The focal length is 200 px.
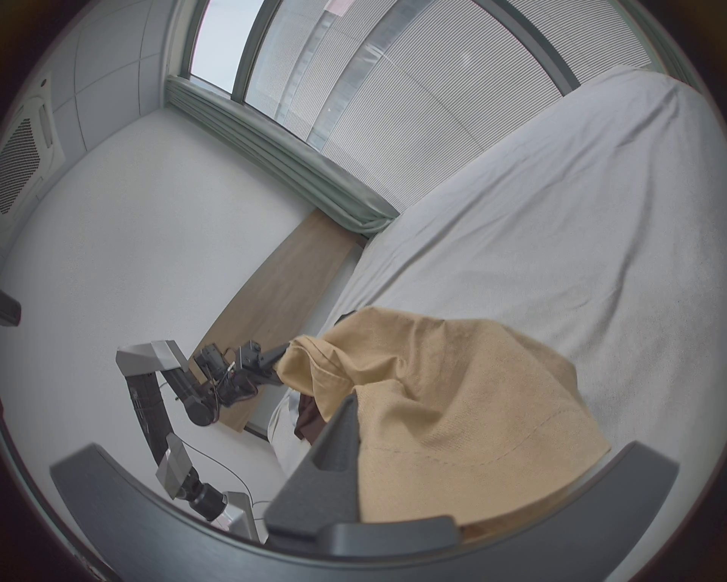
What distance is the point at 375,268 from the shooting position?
93.8 centimetres

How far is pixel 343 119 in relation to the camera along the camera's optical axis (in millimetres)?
1002

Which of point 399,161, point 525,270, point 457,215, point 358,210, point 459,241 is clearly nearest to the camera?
point 525,270

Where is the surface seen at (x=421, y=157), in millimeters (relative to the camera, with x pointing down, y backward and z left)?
(-820, -1038, -358)

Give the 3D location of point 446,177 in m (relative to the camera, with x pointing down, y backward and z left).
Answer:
(-0.706, -1.063, -0.523)

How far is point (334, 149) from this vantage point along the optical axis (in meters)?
1.171

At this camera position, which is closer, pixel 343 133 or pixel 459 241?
pixel 459 241

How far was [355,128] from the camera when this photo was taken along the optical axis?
3.363 feet

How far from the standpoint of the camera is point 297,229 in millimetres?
1233

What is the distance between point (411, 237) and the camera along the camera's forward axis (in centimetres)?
80.7

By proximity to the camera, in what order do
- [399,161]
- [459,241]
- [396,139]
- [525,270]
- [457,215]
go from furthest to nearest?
[399,161]
[396,139]
[457,215]
[459,241]
[525,270]

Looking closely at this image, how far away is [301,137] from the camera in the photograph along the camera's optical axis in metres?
1.159

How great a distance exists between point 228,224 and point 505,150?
1.495 metres

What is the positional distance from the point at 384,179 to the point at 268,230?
2.813 feet

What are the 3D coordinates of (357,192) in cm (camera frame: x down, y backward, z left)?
(-66.0, -122.7, 4.0)

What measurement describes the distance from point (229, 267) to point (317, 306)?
0.571 metres

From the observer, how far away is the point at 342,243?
1.376 m

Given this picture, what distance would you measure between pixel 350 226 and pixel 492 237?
43.37 inches

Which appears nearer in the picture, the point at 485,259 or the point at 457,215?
the point at 485,259

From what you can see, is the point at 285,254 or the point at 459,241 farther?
the point at 285,254

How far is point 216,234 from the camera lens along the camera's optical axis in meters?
0.983

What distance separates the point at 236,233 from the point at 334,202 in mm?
673

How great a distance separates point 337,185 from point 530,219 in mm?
1176
